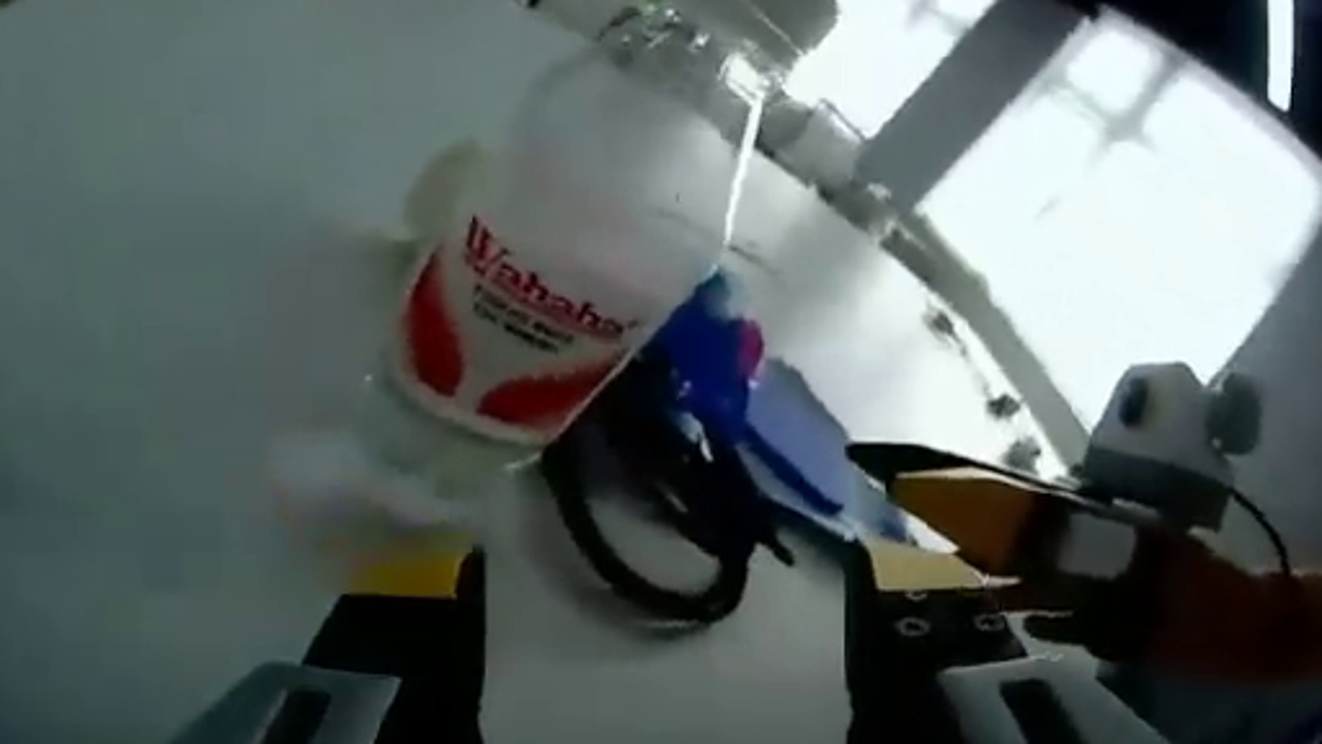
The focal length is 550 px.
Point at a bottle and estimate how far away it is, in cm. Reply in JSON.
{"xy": [582, 228], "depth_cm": 9.5}
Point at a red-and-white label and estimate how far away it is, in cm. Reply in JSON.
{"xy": [512, 337], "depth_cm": 10.6}
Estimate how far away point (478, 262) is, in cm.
9.8
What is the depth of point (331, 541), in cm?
12.9
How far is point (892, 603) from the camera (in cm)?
7.8
